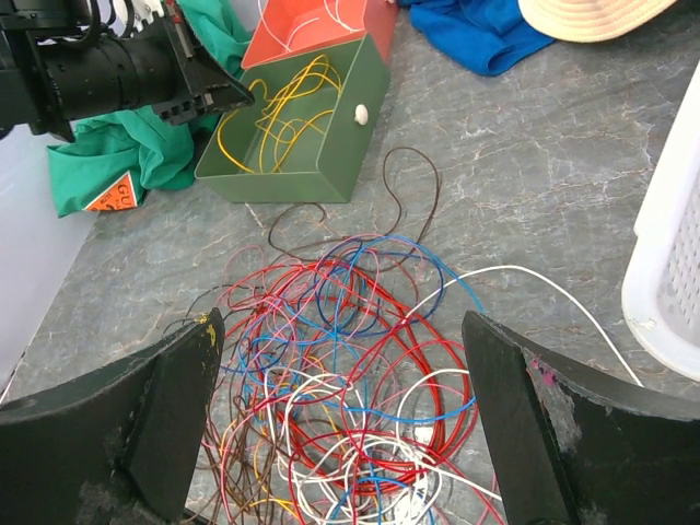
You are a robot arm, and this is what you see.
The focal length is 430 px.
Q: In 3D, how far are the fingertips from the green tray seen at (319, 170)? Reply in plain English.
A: The green tray seen at (319, 170) lies roughly 28.5 centimeters from the fingertips.
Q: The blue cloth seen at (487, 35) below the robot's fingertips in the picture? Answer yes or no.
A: No.
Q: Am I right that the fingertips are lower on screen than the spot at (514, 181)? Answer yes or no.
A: Yes.
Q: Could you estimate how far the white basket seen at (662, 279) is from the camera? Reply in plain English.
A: The z-distance from the camera to the white basket seen at (662, 279) is 20.3 centimeters.
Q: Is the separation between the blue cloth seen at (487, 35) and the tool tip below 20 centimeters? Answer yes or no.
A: No
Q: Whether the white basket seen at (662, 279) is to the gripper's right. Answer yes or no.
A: Yes
